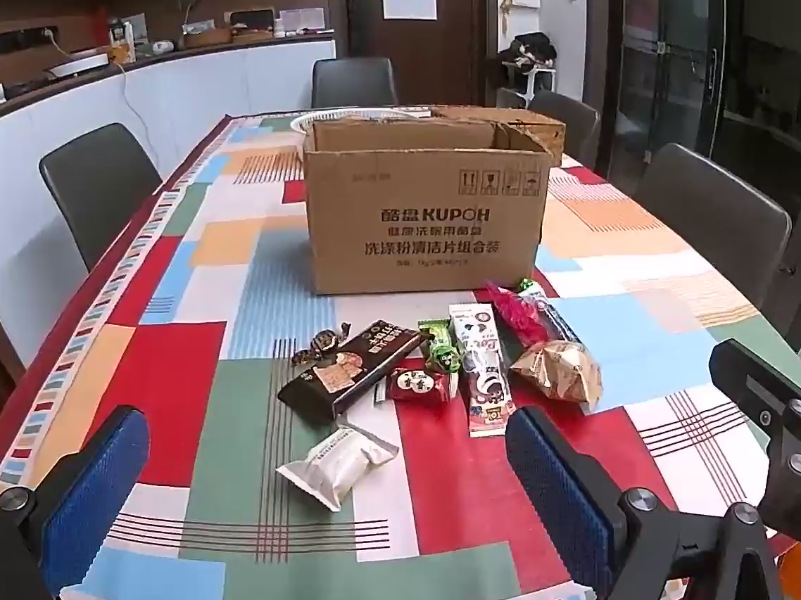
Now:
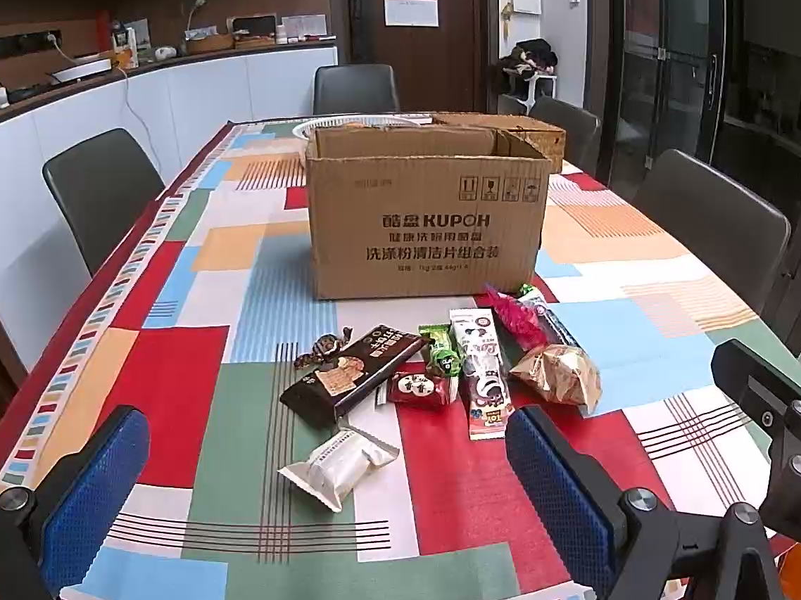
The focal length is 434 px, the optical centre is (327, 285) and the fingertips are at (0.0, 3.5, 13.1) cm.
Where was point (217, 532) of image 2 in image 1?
[215, 531]
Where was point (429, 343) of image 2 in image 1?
[428, 339]
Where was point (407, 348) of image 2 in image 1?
[406, 344]
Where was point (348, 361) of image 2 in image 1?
[346, 357]
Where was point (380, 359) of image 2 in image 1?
[379, 355]
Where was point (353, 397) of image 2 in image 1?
[352, 394]
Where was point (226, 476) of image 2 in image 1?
[224, 475]
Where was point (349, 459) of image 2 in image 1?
[347, 457]
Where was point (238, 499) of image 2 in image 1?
[236, 497]
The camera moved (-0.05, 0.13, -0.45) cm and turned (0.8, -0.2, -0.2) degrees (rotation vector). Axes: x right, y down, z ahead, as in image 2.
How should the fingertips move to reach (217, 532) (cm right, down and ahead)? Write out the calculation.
Match in image 1: (215, 531)
Lens distortion: too large to triangulate
Depth by eye ≈ 23.7 cm
Right of the camera ≈ -6.9 cm
Down from the camera ≈ 15.6 cm
Offset = (right, down, depth) - fingertips = (-6.9, 15.6, 23.7) - (0.0, 3.5, 13.1) = (-6.9, 12.1, 10.6) cm
Between the fingers? no
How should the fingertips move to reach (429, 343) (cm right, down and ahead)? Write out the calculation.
Match in image 1: (428, 339)
Lens distortion: small
With the camera's turn undone = (428, 339) rotated by (-0.8, 0.2, 0.2) degrees = (430, 346)
Disparity in y = 346 - 343 = 3 px, too small to triangulate
Depth by eye ≈ 36.4 cm
Right of the camera ≈ 8.8 cm
Down from the camera ≈ 5.0 cm
Offset = (right, down, depth) - fingertips = (8.8, 5.0, 36.4) - (0.0, 3.5, 13.1) = (8.8, 1.5, 23.3) cm
Between the fingers? no
